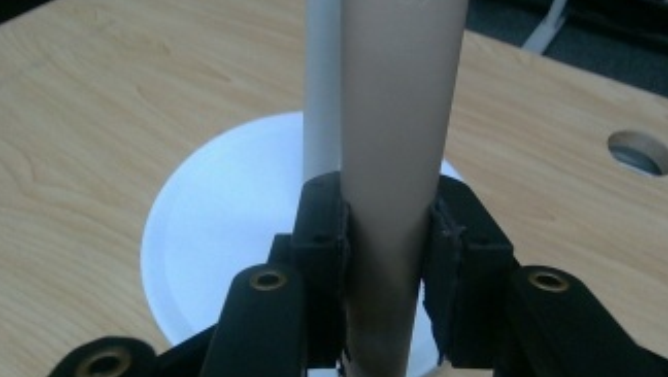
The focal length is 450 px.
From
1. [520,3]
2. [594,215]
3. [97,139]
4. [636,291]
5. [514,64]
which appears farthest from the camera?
[520,3]

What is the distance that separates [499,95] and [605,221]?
137 mm

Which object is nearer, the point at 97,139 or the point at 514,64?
the point at 97,139

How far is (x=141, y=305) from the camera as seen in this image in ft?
0.823

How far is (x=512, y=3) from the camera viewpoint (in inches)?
65.08

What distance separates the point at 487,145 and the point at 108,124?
0.956 ft

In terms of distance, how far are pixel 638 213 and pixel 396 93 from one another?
305mm

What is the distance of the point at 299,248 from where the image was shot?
75mm

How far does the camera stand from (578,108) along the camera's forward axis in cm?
37.4

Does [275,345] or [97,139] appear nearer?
[275,345]

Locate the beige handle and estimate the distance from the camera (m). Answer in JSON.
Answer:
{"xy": [396, 151], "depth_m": 0.079}

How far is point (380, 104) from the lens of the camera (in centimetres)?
7.5

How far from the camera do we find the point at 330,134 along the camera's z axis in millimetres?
211

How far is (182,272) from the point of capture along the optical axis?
253 mm

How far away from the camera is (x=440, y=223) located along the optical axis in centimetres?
8.4

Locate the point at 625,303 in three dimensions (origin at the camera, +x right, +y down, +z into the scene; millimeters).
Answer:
(171, 68, 260)

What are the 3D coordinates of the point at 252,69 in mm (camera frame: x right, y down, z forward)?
(-71, -105, 395)

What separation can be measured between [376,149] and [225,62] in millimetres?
353
